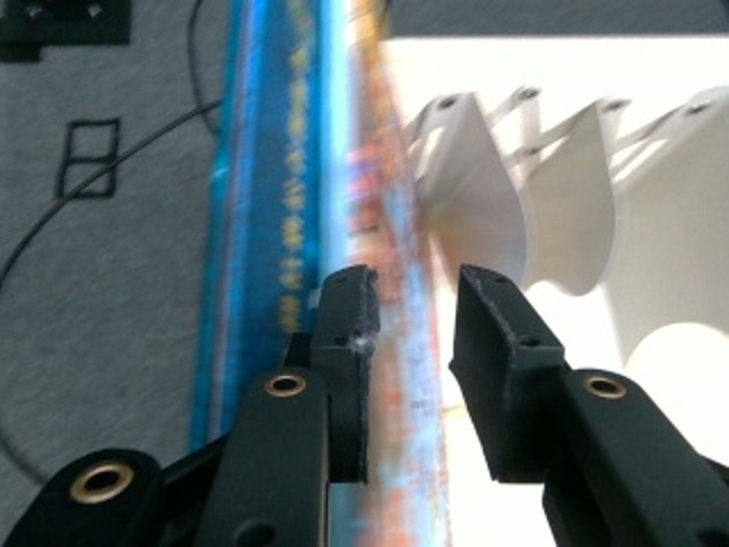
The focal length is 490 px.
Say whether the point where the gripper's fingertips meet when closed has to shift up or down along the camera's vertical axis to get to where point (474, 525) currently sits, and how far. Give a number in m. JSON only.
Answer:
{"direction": "down", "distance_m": 0.162}

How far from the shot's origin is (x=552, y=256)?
314 mm

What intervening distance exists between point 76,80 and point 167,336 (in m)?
0.653

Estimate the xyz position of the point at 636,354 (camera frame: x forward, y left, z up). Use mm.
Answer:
(382, -213, -63)

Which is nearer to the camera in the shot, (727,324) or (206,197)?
(727,324)

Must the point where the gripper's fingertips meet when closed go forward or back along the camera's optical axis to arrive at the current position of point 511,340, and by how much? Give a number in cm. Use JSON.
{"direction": "back", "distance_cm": 3.5}

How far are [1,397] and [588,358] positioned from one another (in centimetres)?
100.3

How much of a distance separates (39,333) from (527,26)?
141.1 centimetres

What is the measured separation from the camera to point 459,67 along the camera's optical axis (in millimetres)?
463

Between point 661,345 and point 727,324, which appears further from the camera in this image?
point 661,345

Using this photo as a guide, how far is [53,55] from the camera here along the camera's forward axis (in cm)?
114.8

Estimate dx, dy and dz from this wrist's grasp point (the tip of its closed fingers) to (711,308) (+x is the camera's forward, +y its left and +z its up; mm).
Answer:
(186, -201, -15)

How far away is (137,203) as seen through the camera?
1050mm

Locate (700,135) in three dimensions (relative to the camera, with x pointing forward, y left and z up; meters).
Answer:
(0.288, -0.199, 0.082)

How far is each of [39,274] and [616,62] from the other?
1.048 m

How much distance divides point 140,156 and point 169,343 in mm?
429

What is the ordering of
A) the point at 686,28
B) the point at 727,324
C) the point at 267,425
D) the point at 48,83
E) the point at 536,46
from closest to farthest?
the point at 267,425 → the point at 727,324 → the point at 536,46 → the point at 48,83 → the point at 686,28

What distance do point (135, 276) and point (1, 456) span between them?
0.387 meters

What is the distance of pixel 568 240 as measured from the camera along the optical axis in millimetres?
298

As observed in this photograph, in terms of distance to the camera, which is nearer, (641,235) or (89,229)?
(641,235)

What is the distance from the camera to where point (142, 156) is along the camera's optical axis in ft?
3.570

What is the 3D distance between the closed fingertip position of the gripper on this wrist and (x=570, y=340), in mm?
310

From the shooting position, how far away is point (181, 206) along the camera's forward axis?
1.058 m

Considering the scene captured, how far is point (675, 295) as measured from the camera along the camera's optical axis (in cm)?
32.6

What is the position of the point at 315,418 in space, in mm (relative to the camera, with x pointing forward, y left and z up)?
(67, 7, -20)

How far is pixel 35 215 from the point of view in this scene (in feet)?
3.350

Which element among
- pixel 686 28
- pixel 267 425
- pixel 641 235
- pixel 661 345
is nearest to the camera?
pixel 267 425
